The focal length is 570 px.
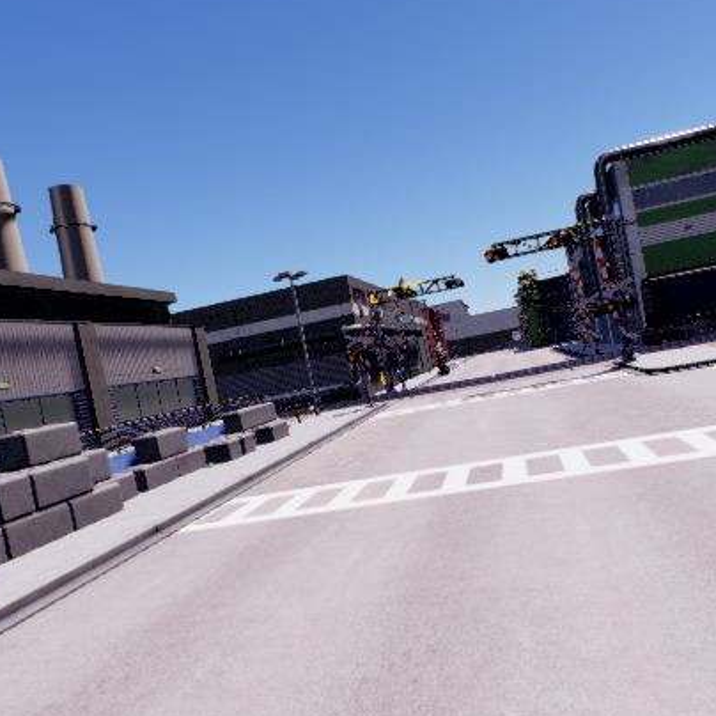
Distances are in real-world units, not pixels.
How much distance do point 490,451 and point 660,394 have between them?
842 cm

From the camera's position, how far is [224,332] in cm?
5364

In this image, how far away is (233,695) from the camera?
5.99m

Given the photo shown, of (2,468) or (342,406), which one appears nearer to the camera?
(2,468)

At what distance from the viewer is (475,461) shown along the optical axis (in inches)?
591

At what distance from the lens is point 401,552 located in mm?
9218

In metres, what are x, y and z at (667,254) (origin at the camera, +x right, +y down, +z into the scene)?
(24.62, -8.18, 43.25)

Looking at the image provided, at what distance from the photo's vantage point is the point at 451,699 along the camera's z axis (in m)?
5.04

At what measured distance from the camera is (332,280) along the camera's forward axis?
50.5 metres

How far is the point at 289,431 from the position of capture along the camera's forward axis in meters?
32.0

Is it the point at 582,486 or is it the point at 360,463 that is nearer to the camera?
the point at 582,486

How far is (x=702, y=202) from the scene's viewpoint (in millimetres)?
42445

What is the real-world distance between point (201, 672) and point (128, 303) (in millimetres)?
35769

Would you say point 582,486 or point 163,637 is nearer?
point 163,637

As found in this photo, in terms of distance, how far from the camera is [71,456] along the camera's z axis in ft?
56.8

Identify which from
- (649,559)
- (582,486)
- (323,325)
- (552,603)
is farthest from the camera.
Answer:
(323,325)

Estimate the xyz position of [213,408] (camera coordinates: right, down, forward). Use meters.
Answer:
(-7.35, 2.67, 30.05)

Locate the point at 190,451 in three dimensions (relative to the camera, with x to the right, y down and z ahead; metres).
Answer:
(-6.54, 3.73, 23.05)

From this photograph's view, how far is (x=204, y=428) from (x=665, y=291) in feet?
106

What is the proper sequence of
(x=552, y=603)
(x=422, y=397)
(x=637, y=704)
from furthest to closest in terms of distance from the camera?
1. (x=422, y=397)
2. (x=552, y=603)
3. (x=637, y=704)

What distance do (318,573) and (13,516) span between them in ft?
28.9

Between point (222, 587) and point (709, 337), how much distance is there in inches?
1579

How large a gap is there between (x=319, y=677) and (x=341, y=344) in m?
45.1
